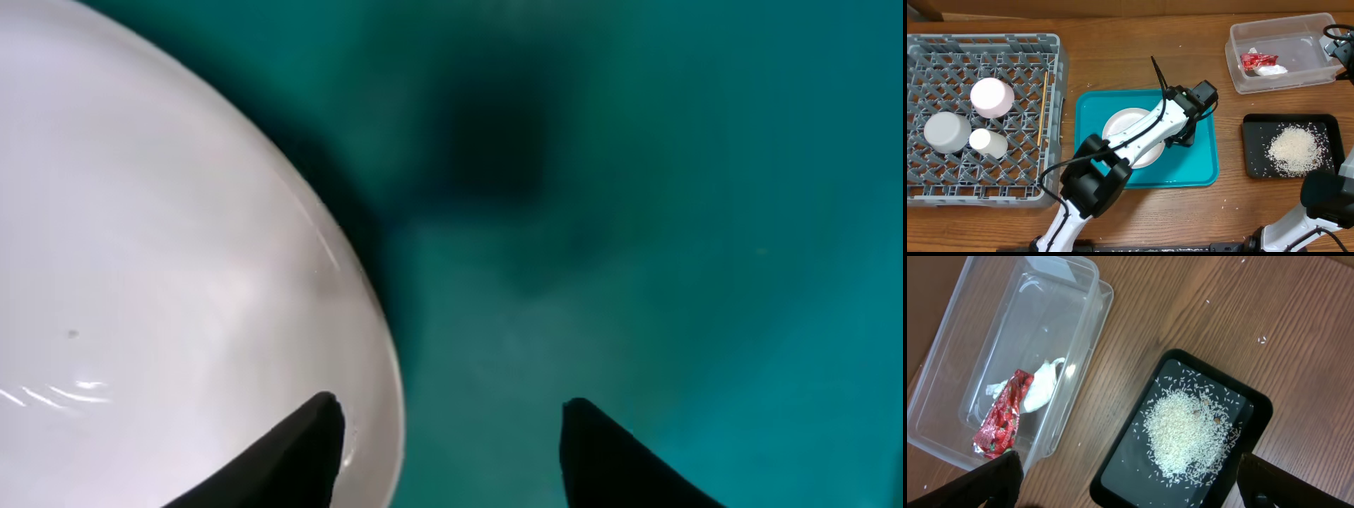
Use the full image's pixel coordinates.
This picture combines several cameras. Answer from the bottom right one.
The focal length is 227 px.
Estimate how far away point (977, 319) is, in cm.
36.1
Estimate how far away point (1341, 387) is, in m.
0.366
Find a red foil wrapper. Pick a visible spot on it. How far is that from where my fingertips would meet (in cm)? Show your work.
Where the fingertips would meet: at (1128, 464), depth ≈ 9.5 cm
Red foil wrapper: at (1005, 418), depth ≈ 33.6 cm
Ahead = object depth - fingertip depth = 33.6 - 9.5 = 24.1 cm
Right of the fingertips ≈ -18.3 cm
Down from the fingertips ≈ 2.1 cm
Total distance = √(ahead² + right² + down²) = √(24.1² + (-18.3)² + 2.1²) = 30.3 cm
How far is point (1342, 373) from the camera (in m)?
0.366
